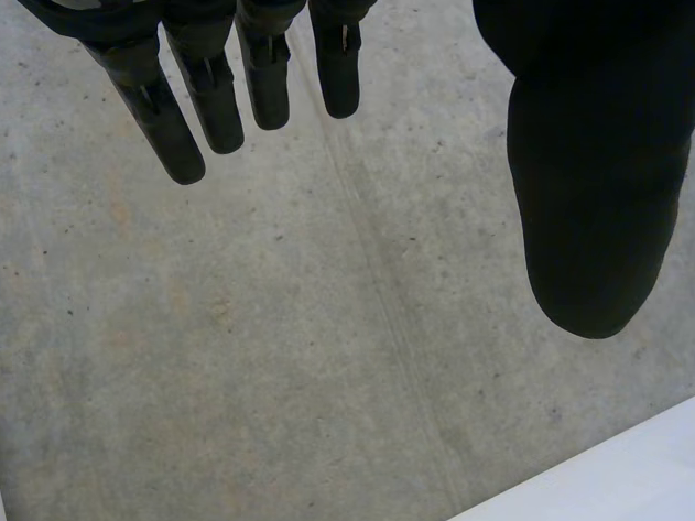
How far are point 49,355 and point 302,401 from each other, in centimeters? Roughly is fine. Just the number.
35
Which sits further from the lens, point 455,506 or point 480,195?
point 480,195
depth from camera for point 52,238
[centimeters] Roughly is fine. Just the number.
61
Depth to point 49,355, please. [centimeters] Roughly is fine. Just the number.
59
